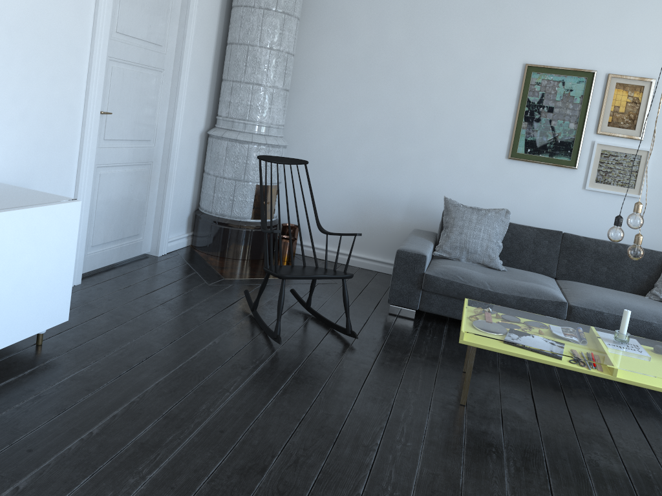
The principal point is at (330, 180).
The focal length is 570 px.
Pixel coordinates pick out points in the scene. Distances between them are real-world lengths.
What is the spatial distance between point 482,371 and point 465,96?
8.17ft

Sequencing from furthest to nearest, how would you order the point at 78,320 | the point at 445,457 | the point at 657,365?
the point at 657,365 > the point at 78,320 > the point at 445,457

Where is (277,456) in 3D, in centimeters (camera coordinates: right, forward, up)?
(-21, 219, -106)

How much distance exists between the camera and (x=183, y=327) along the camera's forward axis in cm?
327

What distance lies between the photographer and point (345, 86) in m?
5.23

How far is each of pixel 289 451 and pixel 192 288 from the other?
194 cm

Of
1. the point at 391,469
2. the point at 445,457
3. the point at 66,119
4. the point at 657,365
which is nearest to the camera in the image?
the point at 391,469

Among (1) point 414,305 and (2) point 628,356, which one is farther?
(2) point 628,356

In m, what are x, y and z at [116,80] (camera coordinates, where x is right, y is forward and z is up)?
(-1.44, 3.84, 0.67)

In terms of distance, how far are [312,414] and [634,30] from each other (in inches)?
156

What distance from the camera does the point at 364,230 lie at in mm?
5268

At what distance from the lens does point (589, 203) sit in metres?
4.75

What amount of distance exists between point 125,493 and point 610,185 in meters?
4.22

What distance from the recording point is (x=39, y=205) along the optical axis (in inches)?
100.0

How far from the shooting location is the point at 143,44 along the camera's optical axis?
13.3 ft

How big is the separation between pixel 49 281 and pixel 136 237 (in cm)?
177

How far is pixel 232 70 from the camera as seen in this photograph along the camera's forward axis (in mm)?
4860

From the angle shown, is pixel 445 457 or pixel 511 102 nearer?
pixel 445 457

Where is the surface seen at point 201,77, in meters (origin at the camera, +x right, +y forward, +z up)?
(-1.10, 4.83, 0.87)

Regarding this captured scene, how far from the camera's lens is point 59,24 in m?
3.19

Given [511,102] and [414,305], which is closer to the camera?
[414,305]

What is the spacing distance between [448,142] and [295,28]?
1674mm

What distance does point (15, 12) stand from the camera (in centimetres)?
289
